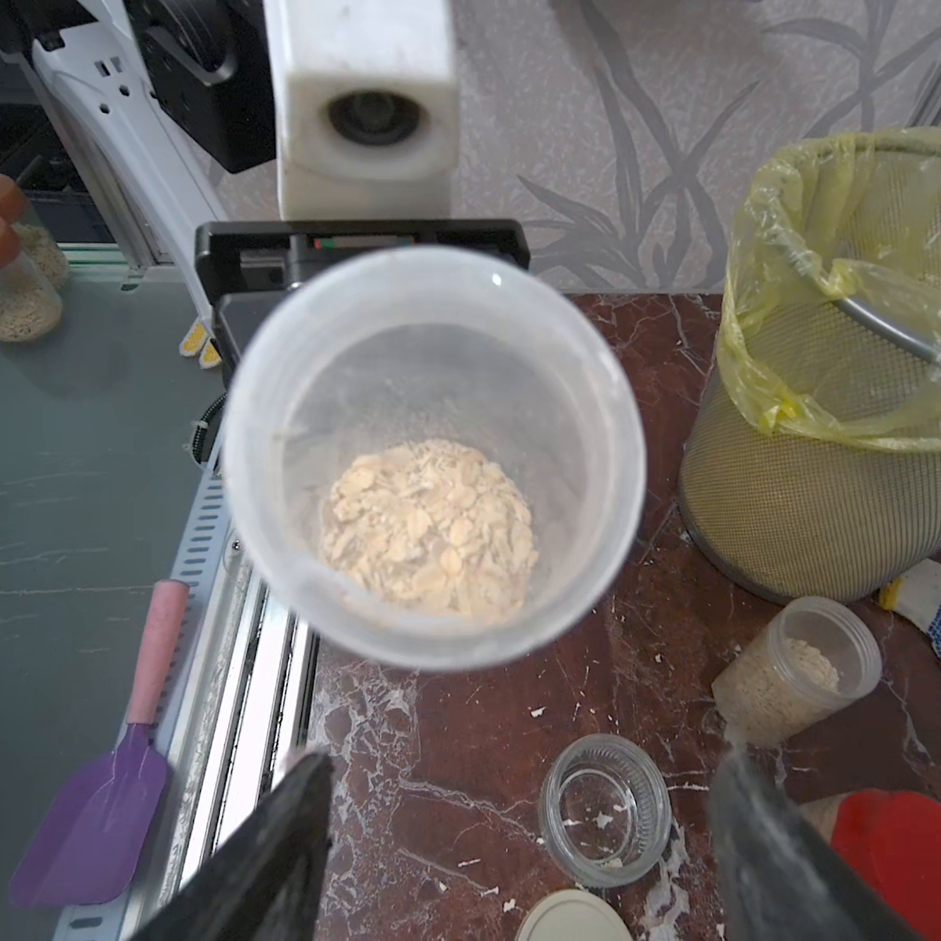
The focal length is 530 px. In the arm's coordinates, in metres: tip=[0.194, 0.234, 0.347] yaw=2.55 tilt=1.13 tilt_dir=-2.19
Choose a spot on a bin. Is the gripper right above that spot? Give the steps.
Bin: pixel (924, 488)
Spot straight below the gripper: (481, 881)
Offset right in the picture ≈ 0.273 m
Offset up in the picture ≈ 0.189 m
Picture right, in the arm's axes = (cos(yaw), sin(yaw)) = (cos(2.55), sin(2.55)) = (-0.830, 0.558)
Picture up, in the arm's axes = (-sin(yaw), cos(yaw)) = (-0.558, -0.830)
Move = offset right * picture right + offset up * picture up = 0.273 * (-0.830, 0.558) + 0.189 * (-0.558, -0.830) = (-0.332, -0.005) m
Goal = tip + move = (0.194, 0.234) + (-0.332, -0.005) = (-0.138, 0.229) m
Distance to move = sqrt((-0.332)^2 + (-0.005)^2) = 0.332 m
Lined up (within 0.02 m)? 0.332 >= 0.02, so no
